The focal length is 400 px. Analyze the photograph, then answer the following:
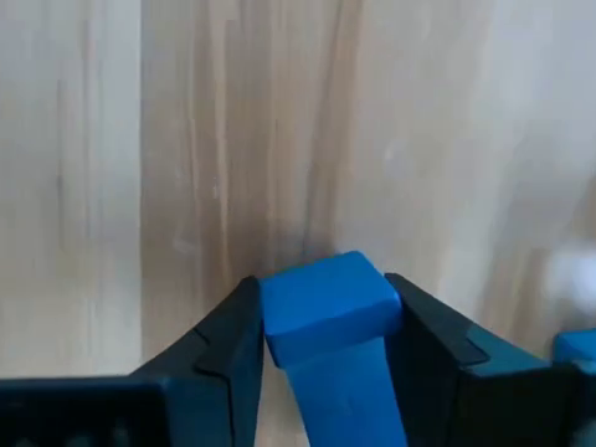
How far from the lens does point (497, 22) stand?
0.112 metres

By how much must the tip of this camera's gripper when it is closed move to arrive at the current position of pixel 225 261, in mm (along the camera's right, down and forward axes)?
(-26, -8, 4)

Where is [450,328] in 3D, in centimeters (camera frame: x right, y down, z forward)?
(2.8, 1.9, 7.5)

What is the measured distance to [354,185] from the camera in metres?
0.115

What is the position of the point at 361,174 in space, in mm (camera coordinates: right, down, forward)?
(18, -14, 115)

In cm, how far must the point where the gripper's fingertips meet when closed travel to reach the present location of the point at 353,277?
1.6

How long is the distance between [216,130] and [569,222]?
0.114 metres

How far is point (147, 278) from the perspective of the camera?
11.0 centimetres

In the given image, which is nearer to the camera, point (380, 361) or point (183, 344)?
point (183, 344)

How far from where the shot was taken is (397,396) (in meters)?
0.088

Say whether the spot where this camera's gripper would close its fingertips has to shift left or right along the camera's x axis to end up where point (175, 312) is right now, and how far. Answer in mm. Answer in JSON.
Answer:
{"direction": "left", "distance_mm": 41}

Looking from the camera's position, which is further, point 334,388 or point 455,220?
point 455,220

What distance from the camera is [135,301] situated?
111mm

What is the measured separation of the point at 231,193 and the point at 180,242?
2.0cm

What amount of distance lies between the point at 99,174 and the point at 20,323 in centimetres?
4.8

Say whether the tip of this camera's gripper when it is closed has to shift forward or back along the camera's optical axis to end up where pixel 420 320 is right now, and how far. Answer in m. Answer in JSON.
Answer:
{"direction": "back", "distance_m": 0.031}

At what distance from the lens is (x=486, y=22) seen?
11.1 cm

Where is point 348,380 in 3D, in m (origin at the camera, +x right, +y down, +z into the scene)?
(0.012, 0.037, 0.094)

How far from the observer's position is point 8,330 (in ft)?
0.349

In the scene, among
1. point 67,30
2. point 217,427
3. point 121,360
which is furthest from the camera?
point 121,360

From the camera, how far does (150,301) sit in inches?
4.41

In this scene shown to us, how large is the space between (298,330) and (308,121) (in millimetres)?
56

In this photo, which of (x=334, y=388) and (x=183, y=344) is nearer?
(x=183, y=344)

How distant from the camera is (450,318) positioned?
80mm

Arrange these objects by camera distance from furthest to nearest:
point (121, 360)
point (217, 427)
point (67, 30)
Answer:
1. point (121, 360)
2. point (67, 30)
3. point (217, 427)

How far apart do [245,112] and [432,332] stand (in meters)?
0.069

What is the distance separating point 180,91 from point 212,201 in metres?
0.030
